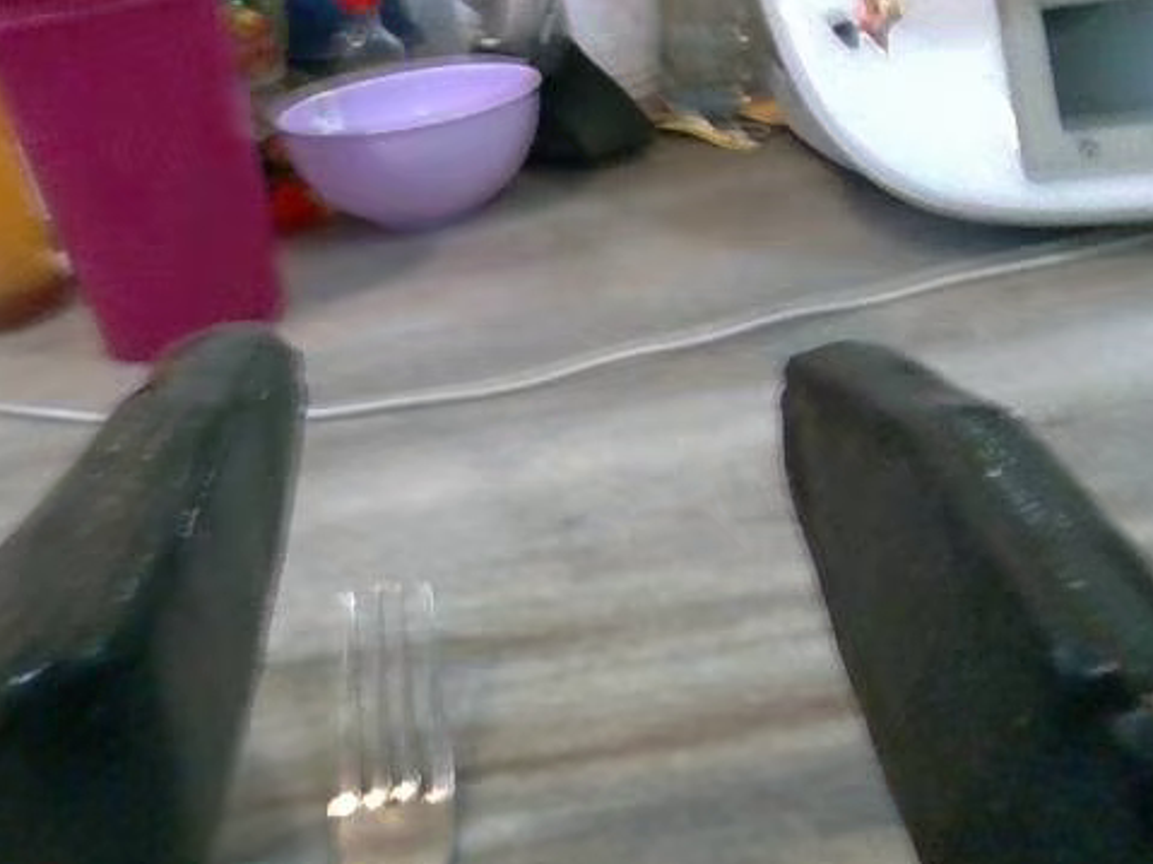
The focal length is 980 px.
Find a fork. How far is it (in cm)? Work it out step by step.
Pixel: (395, 785)
Opposite edges: (340, 752), (453, 752)
Span in pixels = 453 - 340 = 113 px
Actual span ≈ 2.5 cm
Distance from the camera = focal length · actual span / span in pixels = 980 · 2.5 / 113 = 21.7 cm
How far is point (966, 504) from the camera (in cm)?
6.8
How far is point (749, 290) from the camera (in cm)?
38.3
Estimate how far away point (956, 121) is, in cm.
36.7
